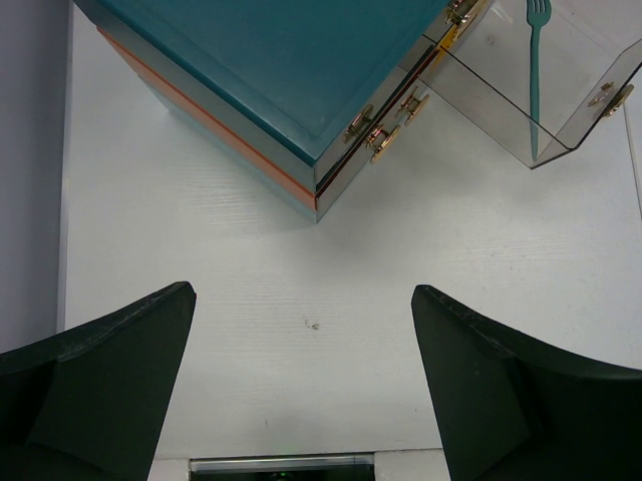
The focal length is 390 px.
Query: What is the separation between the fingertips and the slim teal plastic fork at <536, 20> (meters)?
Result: Approx. 0.418 meters
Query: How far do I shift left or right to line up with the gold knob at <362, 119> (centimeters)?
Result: Right 3.3 centimeters
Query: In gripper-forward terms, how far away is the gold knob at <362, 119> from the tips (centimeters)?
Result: Approx. 13.6 centimeters
